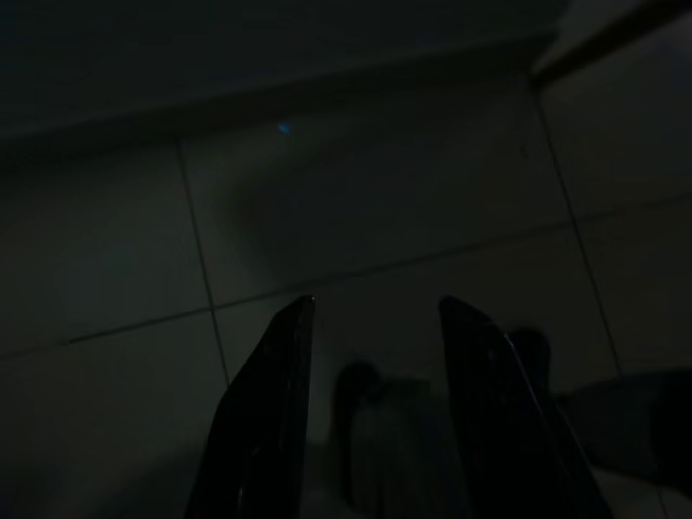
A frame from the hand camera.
the spot at (228, 337) z-depth (cm): 61.9
the spot at (228, 337) distance from the spot at (242, 284) (cm): 7.7
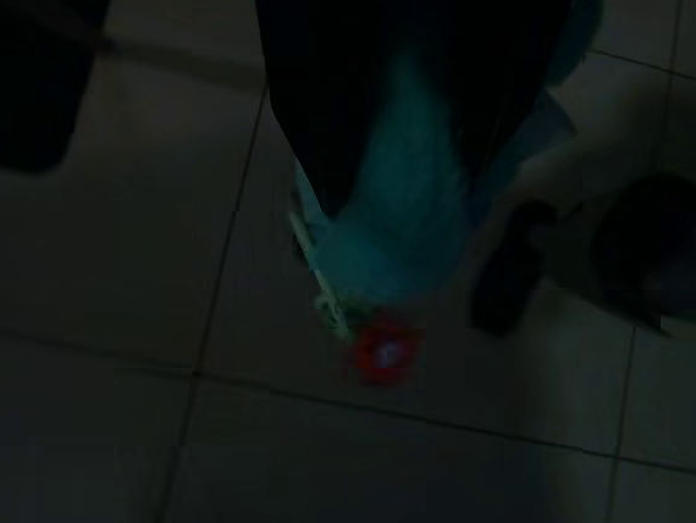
the spot at (346, 374) z-depth (cm): 64.1
the spot at (158, 480) distance from the spot at (645, 455) (cm): 68.7
